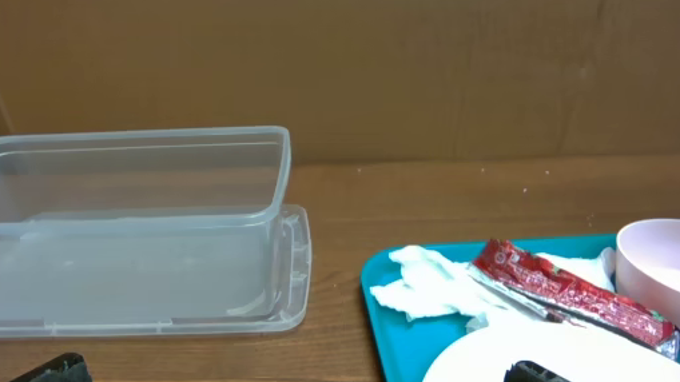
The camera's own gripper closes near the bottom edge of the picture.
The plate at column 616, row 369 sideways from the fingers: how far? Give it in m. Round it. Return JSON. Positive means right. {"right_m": 0.20}
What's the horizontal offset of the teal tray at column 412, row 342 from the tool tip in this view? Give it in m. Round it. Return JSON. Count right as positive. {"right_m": 0.08}
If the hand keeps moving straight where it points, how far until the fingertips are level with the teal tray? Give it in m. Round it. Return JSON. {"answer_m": 0.17}
